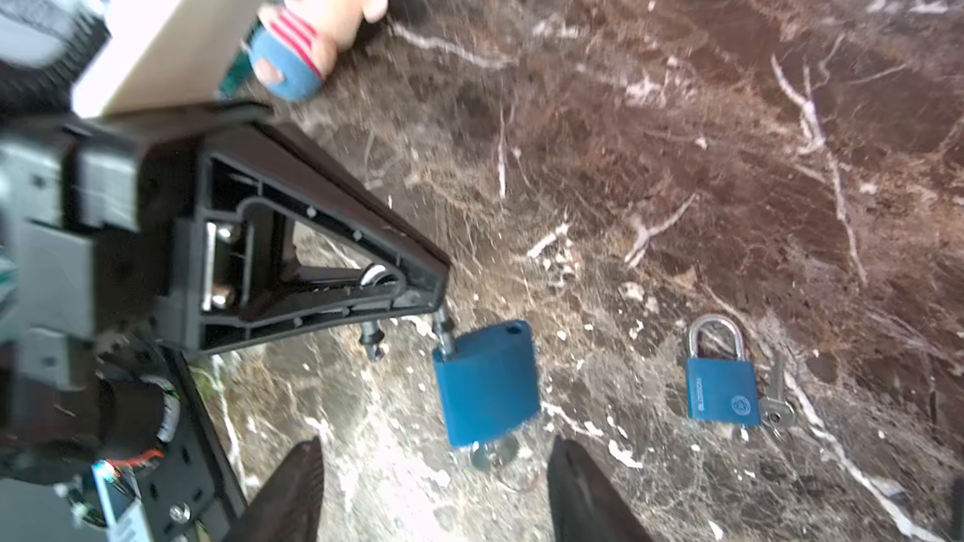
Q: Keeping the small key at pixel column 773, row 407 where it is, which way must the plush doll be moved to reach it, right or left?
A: right
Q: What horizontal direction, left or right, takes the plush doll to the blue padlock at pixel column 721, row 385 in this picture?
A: right
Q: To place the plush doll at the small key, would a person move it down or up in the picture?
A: down
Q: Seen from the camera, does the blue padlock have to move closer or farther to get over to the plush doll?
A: farther
